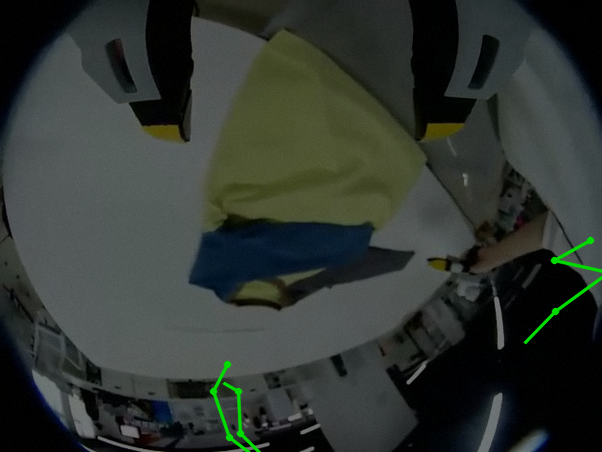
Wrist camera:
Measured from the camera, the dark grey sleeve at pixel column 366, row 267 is 50.2 cm away.
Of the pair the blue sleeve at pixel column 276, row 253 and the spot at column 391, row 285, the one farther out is the spot at column 391, row 285.
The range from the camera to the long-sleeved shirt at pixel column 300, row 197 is 27.6 cm.
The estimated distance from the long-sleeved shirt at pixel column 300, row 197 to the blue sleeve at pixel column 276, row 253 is 10.7 cm.
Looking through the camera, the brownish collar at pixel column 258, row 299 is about 39.1 cm away.
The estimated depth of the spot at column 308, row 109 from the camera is 20.4 cm.
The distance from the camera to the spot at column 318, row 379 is 223.5 cm.
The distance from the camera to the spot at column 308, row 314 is 55.3 cm.
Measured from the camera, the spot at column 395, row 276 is 65.8 cm away.
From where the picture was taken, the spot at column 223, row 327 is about 42.9 cm away.
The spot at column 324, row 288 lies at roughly 48.5 cm from the camera.
